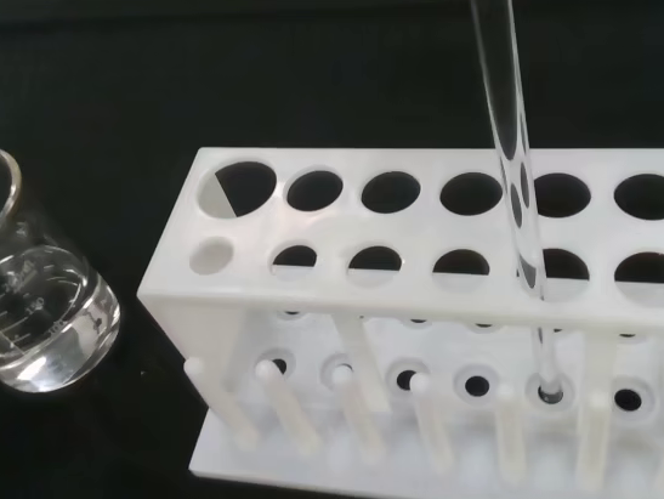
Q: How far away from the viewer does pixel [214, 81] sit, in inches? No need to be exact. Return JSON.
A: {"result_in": 18}
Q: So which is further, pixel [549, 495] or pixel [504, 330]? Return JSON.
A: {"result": "pixel [504, 330]"}
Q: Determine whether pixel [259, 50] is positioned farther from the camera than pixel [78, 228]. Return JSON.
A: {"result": true}
